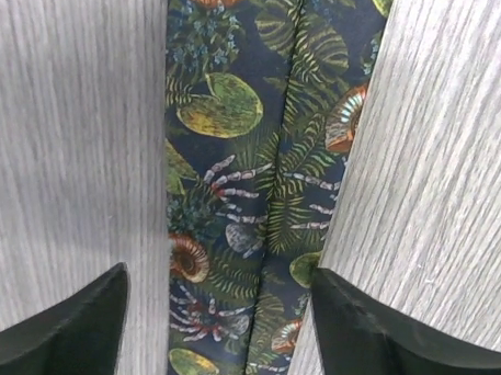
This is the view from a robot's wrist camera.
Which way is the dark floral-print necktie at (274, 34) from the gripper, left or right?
Right.
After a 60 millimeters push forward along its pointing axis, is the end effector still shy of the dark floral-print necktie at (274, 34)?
No.
